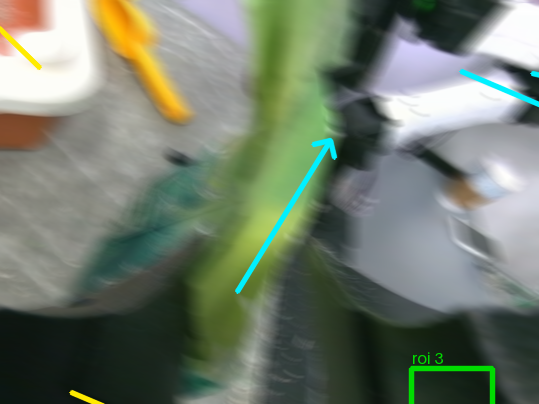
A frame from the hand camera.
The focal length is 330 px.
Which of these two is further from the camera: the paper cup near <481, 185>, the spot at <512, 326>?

paper cup near <481, 185>

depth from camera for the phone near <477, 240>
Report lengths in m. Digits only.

0.758

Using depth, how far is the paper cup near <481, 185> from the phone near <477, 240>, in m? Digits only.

0.131

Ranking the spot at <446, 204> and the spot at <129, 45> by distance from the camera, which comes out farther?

spot at <446, 204>

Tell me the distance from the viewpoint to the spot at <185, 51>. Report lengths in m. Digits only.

0.552

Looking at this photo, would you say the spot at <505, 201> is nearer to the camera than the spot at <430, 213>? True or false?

False

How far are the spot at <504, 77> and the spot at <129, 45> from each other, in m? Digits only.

0.521

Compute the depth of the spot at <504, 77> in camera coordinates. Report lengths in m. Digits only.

0.455

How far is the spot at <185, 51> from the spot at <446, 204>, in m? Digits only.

0.665

